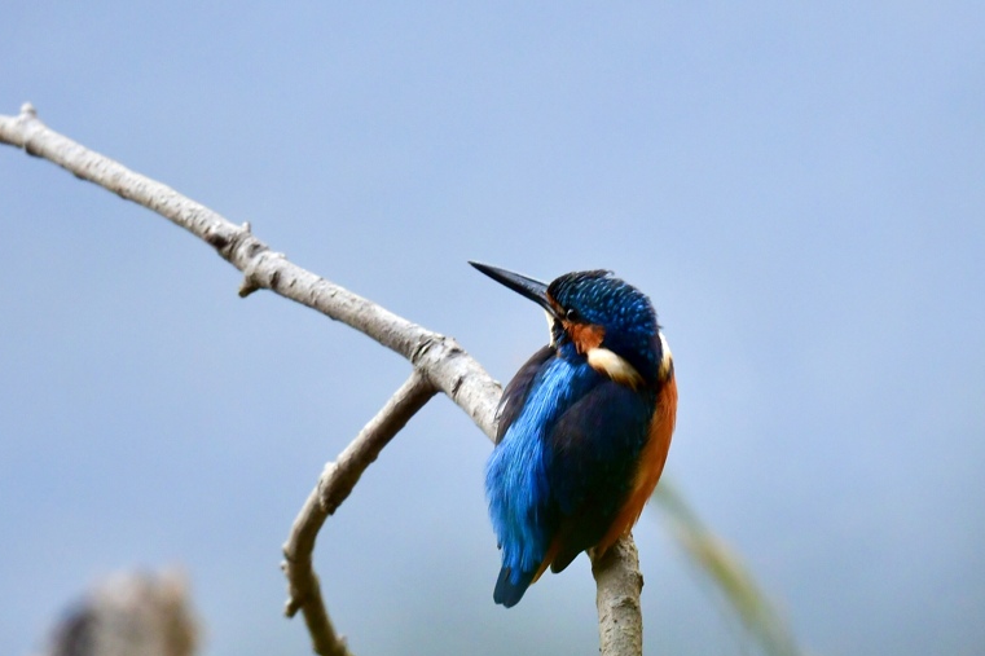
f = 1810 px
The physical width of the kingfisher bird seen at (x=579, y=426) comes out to 6.3cm.
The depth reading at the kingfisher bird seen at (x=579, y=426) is 64.8cm.
